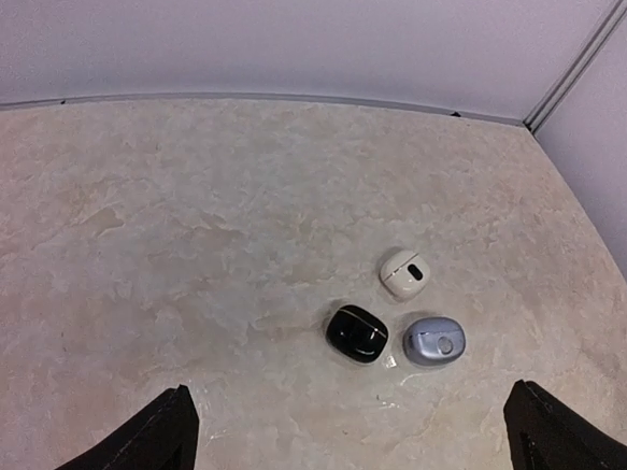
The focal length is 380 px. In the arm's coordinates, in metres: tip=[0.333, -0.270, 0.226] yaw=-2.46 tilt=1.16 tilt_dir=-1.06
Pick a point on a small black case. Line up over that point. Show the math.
Small black case: at (355, 332)
Spot straight below the gripper: (253, 454)
Error right in the picture ≈ 0.077 m
Error up in the picture ≈ 0.108 m
Picture right, in the arm's axes = (cos(yaw), sin(yaw)) = (cos(-2.46), sin(-2.46)) = (-0.777, -0.630)
Picture up, in the arm's axes = (-sin(yaw), cos(yaw)) = (0.630, -0.777)
Move = error right · picture right + error up · picture up = 0.077 · (-0.777, -0.630) + 0.108 · (0.630, -0.777) = (0.008, -0.132) m
Target = tip + move = (0.333, -0.270) + (0.008, -0.132) = (0.341, -0.402) m
Distance to move = √(0.008² + (-0.132)²) = 0.132 m
Lined up before the move (within 0.02 m)? 0.132 ≥ 0.02, so no
